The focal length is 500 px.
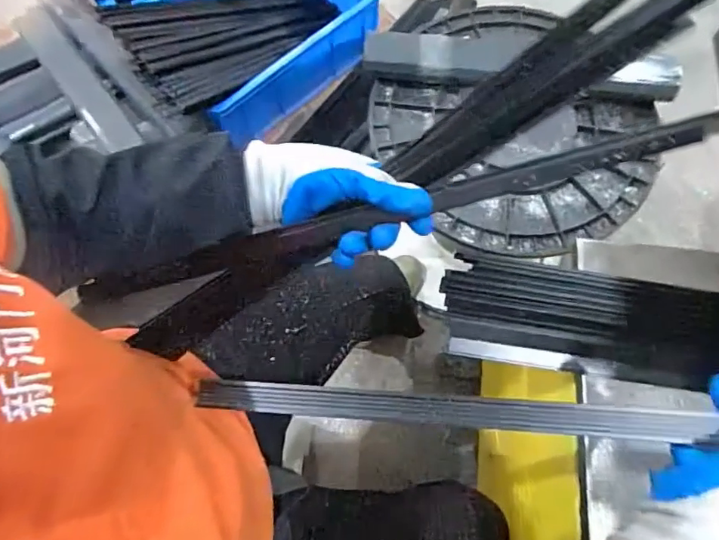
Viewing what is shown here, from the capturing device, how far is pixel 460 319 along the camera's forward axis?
1.590 ft

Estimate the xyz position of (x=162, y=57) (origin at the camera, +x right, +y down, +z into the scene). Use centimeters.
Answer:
(-39.6, -42.7, 100.2)

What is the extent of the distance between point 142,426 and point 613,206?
762mm

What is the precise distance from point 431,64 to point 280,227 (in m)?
0.550

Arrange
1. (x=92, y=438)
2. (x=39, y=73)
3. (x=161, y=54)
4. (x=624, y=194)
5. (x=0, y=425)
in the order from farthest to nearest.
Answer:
(x=39, y=73) > (x=161, y=54) > (x=624, y=194) > (x=92, y=438) > (x=0, y=425)

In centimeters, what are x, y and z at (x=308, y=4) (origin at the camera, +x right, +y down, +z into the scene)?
(-12.5, -65.9, 121.2)

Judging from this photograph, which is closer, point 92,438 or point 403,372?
point 92,438

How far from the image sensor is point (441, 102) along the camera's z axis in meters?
0.820

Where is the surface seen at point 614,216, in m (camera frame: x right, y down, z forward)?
(0.410, -0.086, 0.786)

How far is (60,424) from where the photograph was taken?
0.229m

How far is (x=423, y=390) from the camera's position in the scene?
3.698ft

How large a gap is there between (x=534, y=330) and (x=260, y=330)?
0.288m

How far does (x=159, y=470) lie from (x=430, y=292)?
39.52 inches

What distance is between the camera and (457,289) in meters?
0.487

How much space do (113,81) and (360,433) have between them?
0.951 m

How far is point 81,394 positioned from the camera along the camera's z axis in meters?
0.240

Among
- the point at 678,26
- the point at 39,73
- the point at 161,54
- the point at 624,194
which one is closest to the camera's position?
the point at 678,26

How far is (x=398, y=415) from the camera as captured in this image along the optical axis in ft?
1.063

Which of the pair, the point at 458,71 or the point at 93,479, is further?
the point at 458,71

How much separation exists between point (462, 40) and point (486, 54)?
55 millimetres

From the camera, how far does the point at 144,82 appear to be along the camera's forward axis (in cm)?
103.9

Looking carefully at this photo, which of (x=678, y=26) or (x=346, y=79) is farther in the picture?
(x=346, y=79)

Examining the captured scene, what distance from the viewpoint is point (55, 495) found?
218 mm
